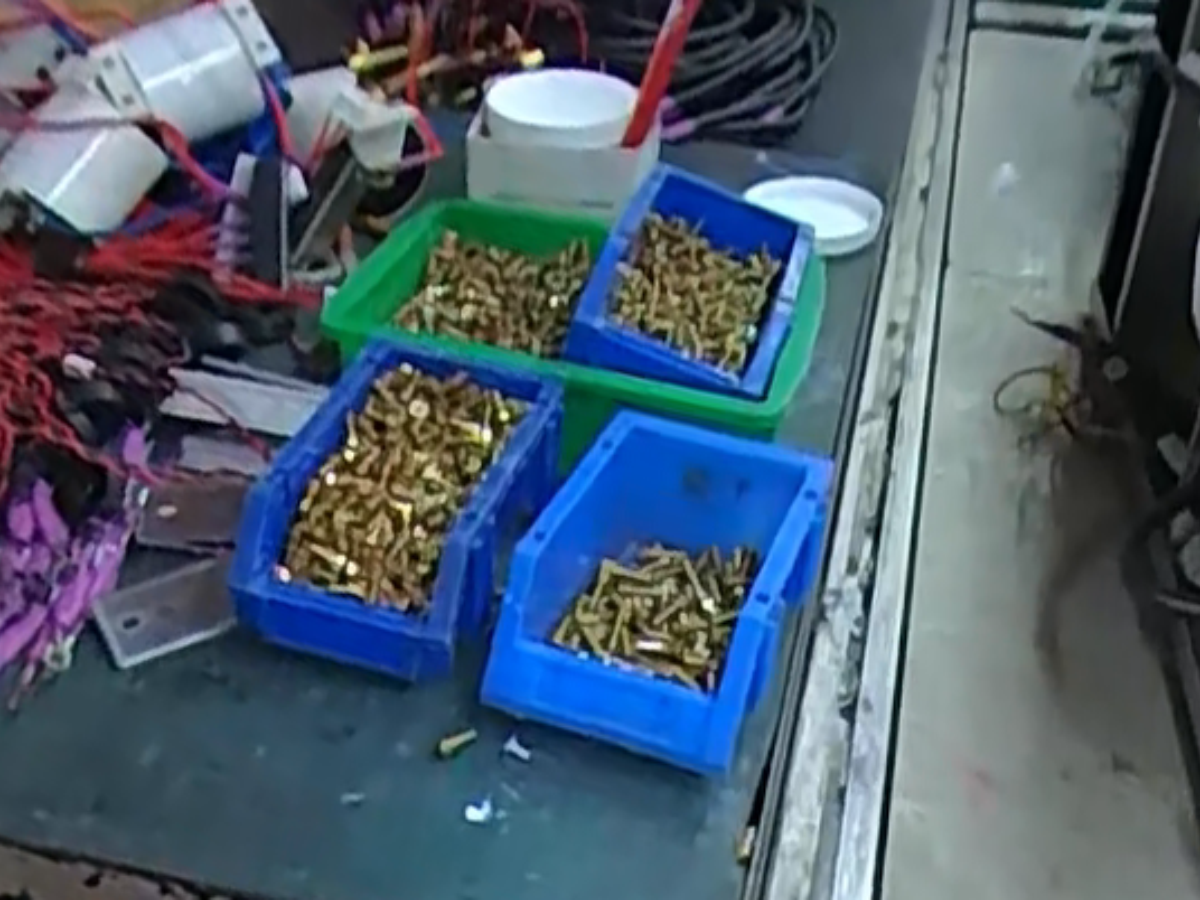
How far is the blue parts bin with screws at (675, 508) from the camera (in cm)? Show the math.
Opposite edges: (703, 428), (607, 742)
True size ≈ 14.4 cm
Size in pixels = √((703 - 607)² + (742 - 428)²) = 328 px
Focal length ≈ 1370 px
Distance = focal length · true size / size in pixels = 1370 · 14.4 / 328 = 60.1 cm
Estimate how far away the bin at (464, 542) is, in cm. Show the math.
Opposite edges: (437, 352), (354, 665)
True size ≈ 15.1 cm
Size in pixels = √((437 - 354)² + (665 - 352)²) = 324 px
Distance = focal length · true size / size in pixels = 1370 · 15.1 / 324 = 63.8 cm
